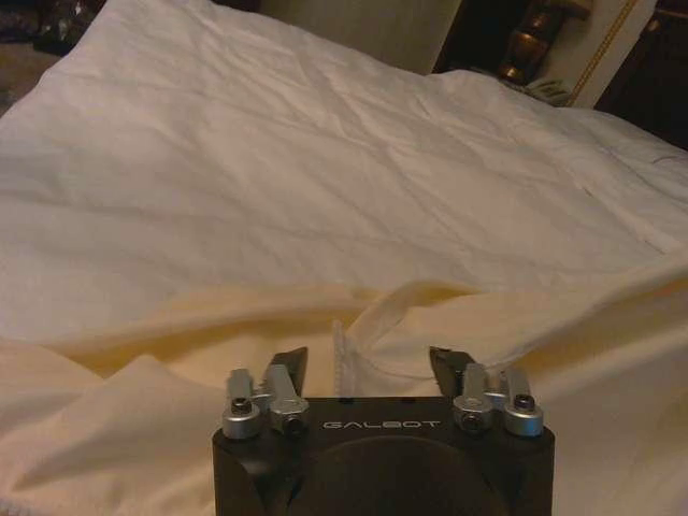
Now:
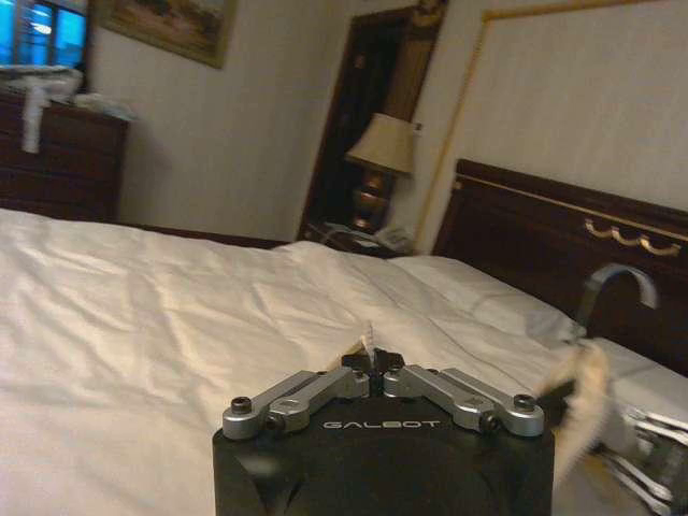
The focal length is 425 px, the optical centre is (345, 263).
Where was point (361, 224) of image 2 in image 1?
[512, 73]
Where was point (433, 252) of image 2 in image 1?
[596, 108]
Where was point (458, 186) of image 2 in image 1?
[652, 27]
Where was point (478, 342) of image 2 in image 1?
[671, 183]
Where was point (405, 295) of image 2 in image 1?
[576, 133]
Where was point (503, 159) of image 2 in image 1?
out of view
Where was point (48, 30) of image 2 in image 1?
out of view
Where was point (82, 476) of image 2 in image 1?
[305, 175]
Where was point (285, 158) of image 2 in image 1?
out of view
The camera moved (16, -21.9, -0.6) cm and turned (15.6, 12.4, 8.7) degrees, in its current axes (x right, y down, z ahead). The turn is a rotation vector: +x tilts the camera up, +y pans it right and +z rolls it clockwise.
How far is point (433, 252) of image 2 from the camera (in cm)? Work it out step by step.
Same point in image 1: (596, 108)
Lens distortion: small
Corrected for the turn = (596, 108) rotated by (-15.6, -12.4, -8.7) degrees = (459, 214)
Shift in y = 214 − 252 = -38 px
Pixels from centre = 214 − 263 = -49 px
Depth = (focal length × move down − pixels from centre × move ahead) ÷ shift = (425 × (-21.9) − (-49) × (-0.6)) ÷ (-38) = (-9307.5 − 29.4) ÷ (-38) = -9336.9 ÷ (-38) = 245.7 cm
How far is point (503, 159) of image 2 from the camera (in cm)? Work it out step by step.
Same point in image 1: out of view, so can't triangulate
Depth by eye ≈ 222.7 cm
